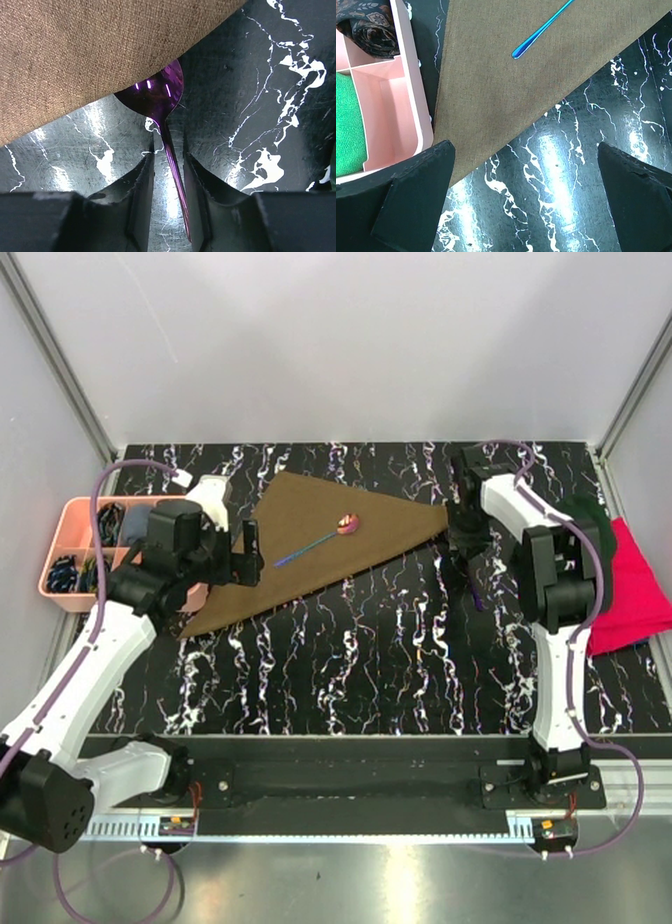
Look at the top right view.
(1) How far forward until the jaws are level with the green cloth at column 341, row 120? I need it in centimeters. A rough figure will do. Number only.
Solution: 7
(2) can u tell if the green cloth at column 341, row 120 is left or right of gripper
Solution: left
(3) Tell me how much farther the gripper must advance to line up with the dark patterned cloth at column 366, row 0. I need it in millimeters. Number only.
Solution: 172
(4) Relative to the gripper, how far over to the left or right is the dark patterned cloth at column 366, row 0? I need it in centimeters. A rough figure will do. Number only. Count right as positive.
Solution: -17
